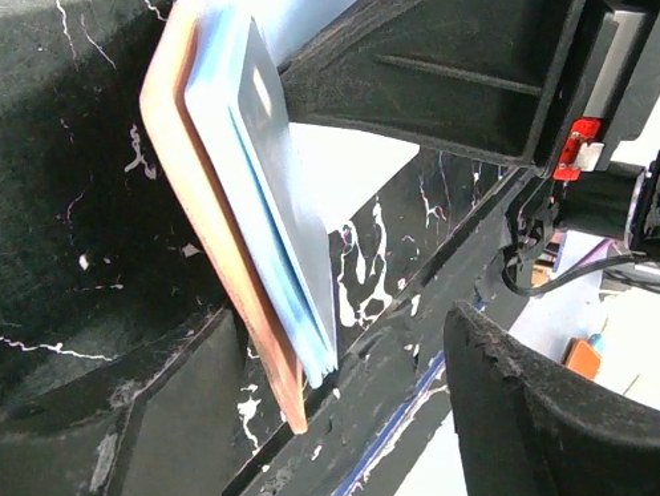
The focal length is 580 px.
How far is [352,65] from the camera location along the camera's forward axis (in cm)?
16.6

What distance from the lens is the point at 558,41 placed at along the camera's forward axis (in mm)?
148

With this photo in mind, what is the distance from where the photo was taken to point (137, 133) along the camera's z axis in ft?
0.500

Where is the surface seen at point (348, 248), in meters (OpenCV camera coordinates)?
(0.008, 0.000, 0.246)

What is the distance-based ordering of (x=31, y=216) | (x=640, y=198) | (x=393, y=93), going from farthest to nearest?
1. (x=640, y=198)
2. (x=393, y=93)
3. (x=31, y=216)

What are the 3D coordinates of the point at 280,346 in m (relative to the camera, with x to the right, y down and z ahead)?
(-0.012, 0.024, 0.140)

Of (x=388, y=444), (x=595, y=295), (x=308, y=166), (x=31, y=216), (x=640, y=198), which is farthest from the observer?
(x=595, y=295)

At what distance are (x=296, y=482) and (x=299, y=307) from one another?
0.521 feet

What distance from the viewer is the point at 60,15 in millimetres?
129

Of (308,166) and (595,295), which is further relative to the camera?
(595,295)

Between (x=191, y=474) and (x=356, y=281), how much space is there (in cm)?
16.1

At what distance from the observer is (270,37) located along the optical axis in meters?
0.178

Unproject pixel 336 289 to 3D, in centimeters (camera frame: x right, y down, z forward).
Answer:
(0.3, 1.8, 24.8)

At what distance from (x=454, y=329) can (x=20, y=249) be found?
103 mm

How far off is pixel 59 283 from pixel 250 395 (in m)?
0.094

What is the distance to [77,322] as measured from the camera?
0.152 meters

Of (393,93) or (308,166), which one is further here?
(308,166)

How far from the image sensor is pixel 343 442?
28.9cm

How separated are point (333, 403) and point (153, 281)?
132 millimetres

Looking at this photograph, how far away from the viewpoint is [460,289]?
36.4 centimetres

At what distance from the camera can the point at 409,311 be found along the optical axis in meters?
0.313

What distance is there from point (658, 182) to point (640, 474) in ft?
1.381

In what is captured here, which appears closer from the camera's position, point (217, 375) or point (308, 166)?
point (217, 375)
